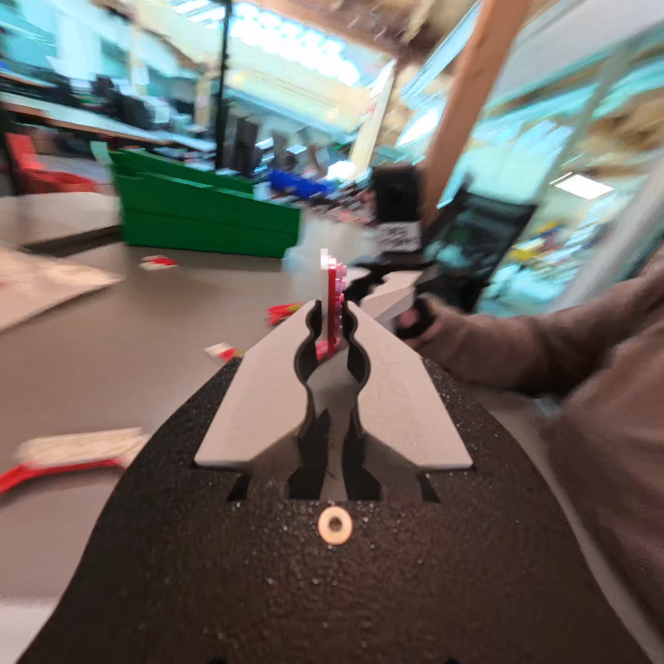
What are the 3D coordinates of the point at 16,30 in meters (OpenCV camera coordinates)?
(-4.438, -4.243, 3.918)

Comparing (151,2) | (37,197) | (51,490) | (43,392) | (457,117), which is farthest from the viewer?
(151,2)

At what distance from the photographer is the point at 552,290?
354.0cm

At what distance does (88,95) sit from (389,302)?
21.132ft

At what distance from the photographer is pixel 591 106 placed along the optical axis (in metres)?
2.241

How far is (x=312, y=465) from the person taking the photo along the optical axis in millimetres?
195

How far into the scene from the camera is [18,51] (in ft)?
13.228

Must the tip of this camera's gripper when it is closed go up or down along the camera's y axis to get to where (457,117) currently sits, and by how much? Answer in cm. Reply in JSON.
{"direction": "up", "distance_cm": 105.8}

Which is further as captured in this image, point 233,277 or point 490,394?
point 233,277

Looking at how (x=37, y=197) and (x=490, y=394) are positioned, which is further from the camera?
(x=37, y=197)

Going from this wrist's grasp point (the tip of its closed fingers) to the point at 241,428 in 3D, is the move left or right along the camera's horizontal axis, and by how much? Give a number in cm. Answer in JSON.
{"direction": "left", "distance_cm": 2.3}

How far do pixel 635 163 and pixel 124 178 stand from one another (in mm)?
5425

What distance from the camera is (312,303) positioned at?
127mm

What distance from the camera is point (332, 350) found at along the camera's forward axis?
155 millimetres

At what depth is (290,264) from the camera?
54.6 cm

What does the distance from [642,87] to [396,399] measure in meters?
4.422

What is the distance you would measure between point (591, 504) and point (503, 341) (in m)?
0.167

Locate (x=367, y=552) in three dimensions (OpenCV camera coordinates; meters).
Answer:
(0.006, 0.037, 0.047)

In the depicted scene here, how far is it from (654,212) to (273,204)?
7.365ft

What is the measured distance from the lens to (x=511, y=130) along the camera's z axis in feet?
12.265

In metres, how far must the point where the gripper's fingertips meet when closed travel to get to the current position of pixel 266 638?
0.128

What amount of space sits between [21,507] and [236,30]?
22.959ft

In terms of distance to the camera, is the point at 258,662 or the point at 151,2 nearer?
the point at 258,662

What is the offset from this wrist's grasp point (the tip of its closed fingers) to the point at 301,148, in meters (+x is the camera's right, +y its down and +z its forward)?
(-0.251, -1.500, 2.152)

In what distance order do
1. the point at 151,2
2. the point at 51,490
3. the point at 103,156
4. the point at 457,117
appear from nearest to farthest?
the point at 51,490 → the point at 103,156 → the point at 457,117 → the point at 151,2

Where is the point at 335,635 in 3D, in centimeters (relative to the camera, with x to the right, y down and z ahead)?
(0.0, 4.2, 3.8)

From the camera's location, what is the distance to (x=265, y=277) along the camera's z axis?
45.2 cm
